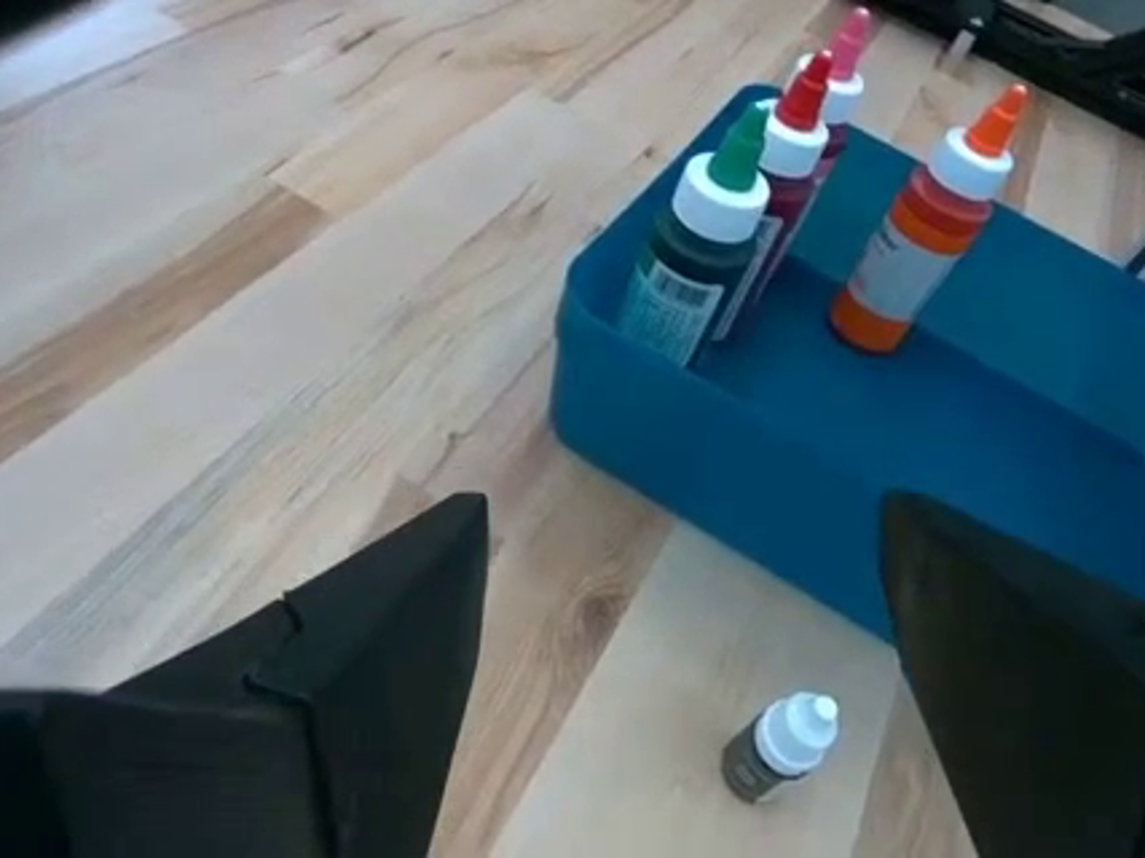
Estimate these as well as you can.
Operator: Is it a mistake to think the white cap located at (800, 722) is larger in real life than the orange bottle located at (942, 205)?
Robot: yes
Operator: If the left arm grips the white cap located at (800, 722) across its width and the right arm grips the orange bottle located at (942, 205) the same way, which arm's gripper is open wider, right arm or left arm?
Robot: right arm
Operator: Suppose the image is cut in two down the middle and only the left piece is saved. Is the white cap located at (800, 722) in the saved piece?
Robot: no
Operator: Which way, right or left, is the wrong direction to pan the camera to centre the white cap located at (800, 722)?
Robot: left
